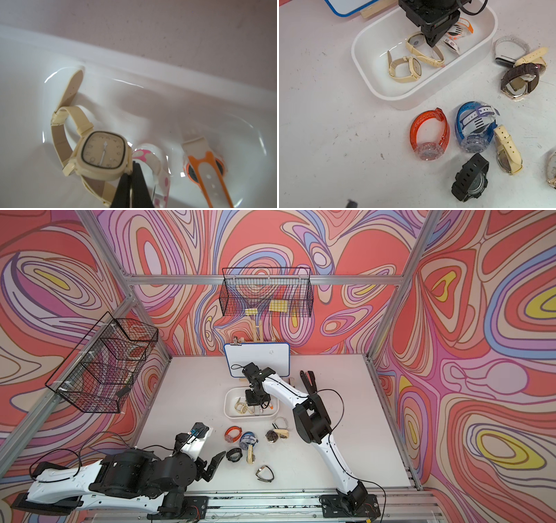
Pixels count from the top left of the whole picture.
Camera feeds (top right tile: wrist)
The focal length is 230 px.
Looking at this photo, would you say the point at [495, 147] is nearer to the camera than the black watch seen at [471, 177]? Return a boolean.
false
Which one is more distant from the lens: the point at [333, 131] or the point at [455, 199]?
the point at [333, 131]
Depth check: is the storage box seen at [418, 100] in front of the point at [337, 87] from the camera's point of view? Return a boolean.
true
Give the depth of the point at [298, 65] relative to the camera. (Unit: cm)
about 52.2 centimeters
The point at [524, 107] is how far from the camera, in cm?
about 35.5 centimeters
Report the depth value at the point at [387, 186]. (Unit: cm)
about 36.6 centimeters
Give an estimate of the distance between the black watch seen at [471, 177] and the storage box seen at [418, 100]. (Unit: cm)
about 16.0 centimeters
